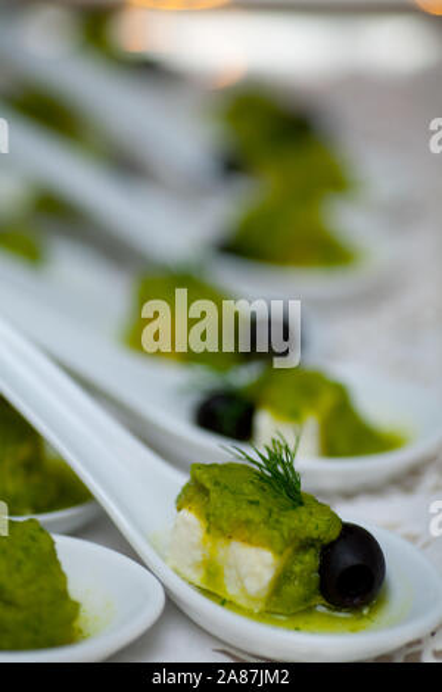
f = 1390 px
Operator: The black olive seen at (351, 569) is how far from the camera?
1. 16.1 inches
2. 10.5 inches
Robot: 2
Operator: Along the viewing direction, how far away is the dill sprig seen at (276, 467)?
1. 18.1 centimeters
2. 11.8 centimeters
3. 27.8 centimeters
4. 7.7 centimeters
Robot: 3
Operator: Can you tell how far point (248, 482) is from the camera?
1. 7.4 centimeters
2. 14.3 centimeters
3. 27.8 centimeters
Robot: 3
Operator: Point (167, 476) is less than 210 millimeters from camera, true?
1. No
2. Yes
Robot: 1
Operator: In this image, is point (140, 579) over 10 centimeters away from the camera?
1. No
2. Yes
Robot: 2
